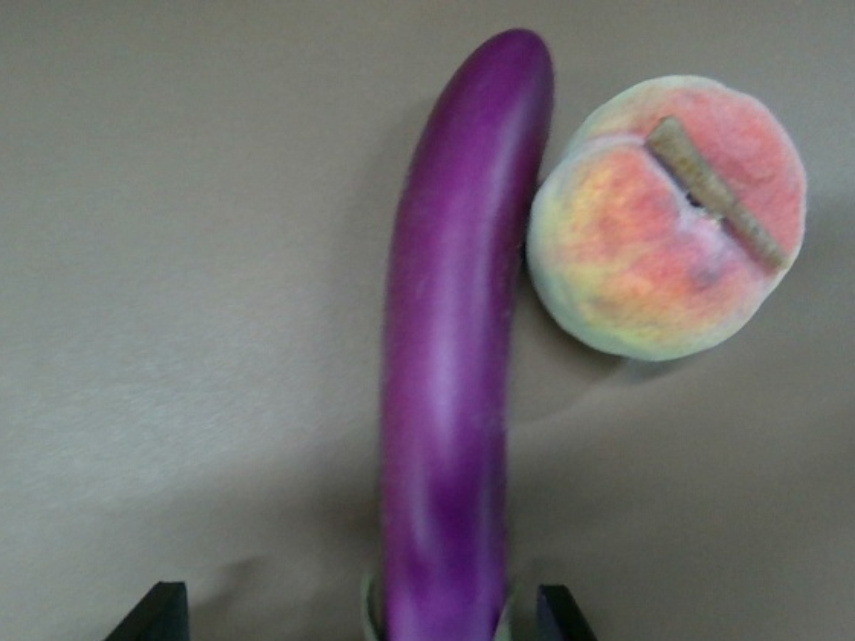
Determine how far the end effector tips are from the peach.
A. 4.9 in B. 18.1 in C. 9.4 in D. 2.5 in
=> A. 4.9 in
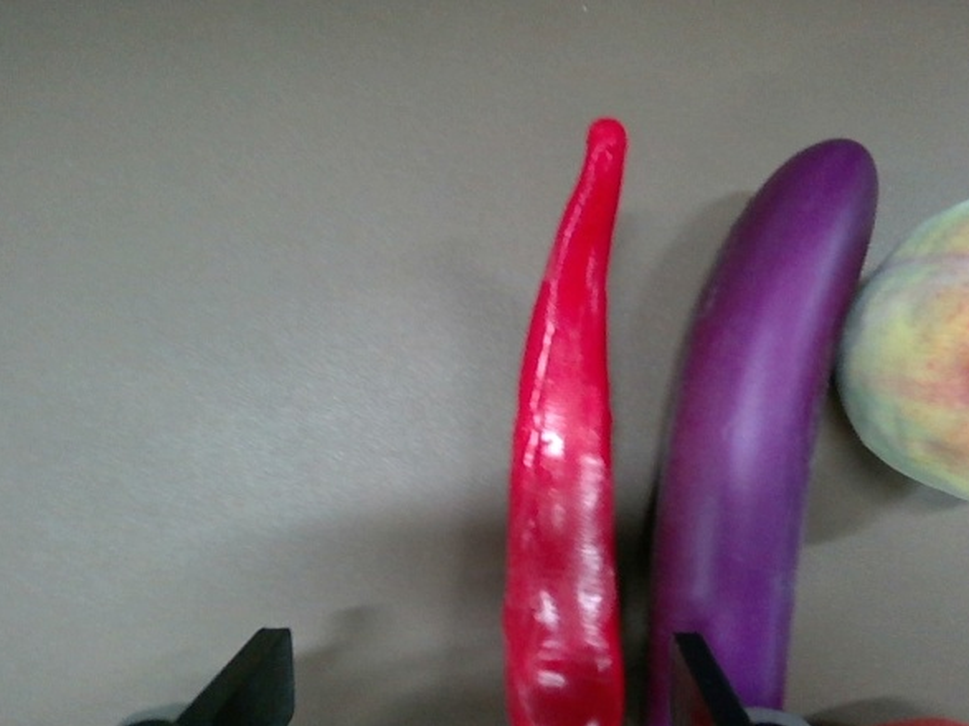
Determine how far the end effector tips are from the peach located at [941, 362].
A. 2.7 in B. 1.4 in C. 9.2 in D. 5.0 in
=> D. 5.0 in
